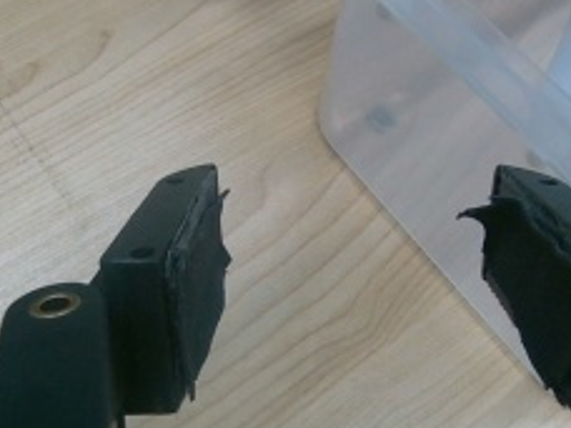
> Of point <256, 1> and point <331, 421>, which has the smaller depth?
point <331, 421>
> Of the box wall located at <484, 103> and point <226, 43>, which has the smaller depth?
the box wall located at <484, 103>
> Need depth of point <426, 229> from the camera.
7.9 inches
> How far is point <13, 203> from where the picture was taken?
8.3 inches
